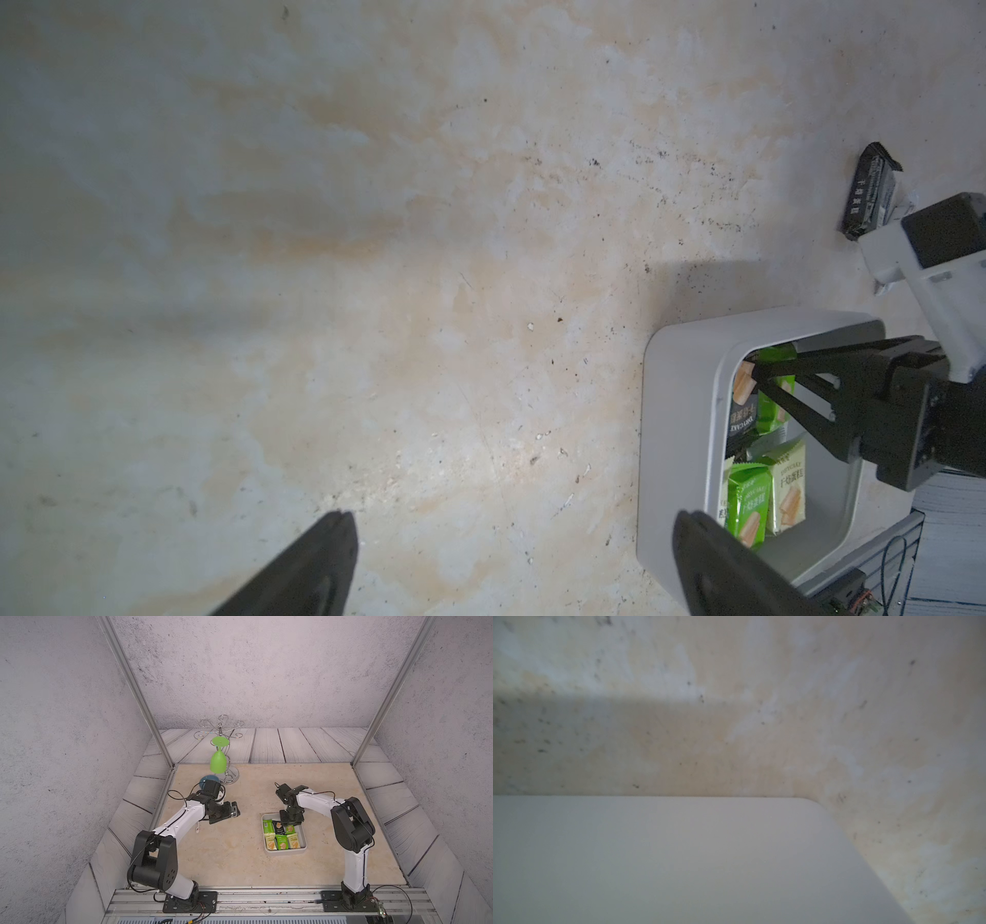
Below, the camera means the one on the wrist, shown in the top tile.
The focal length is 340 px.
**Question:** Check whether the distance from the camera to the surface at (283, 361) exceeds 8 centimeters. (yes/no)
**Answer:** yes

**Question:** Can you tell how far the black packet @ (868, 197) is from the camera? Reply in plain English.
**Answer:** Maybe 30.0 centimeters.

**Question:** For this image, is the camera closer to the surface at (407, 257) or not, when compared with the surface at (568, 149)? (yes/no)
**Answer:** yes

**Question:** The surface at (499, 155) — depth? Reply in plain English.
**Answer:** About 17.2 centimeters from the camera.

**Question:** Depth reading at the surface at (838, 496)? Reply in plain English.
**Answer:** That's 29.3 centimeters.

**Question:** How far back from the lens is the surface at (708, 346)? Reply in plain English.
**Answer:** I'd say 20.4 centimeters.

